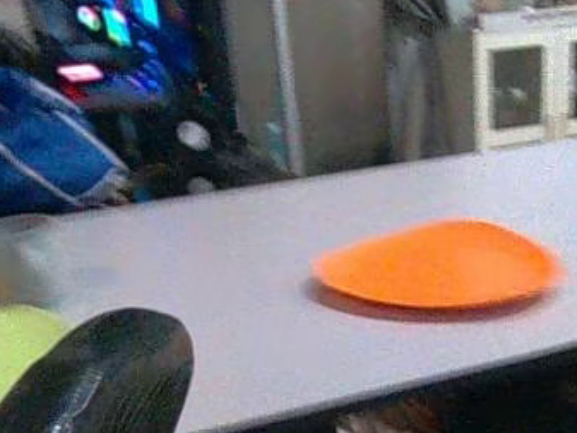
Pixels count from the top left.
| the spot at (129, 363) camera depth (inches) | 3.2 |
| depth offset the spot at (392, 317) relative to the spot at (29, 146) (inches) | -23.8 |
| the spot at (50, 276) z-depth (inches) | 26.7 |
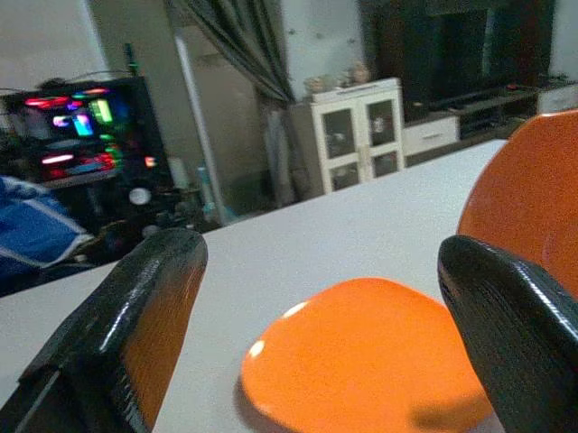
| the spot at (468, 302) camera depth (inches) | 3.4 |
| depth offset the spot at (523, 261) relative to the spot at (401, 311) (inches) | -12.0 |
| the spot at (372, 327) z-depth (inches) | 14.5 |
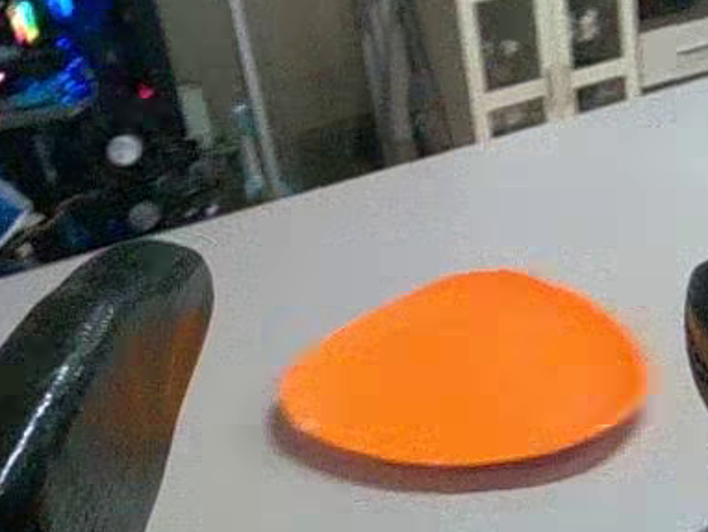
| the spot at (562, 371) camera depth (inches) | 17.2 |
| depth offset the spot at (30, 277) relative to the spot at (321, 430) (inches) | 16.4 |
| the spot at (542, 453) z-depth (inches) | 14.6 |
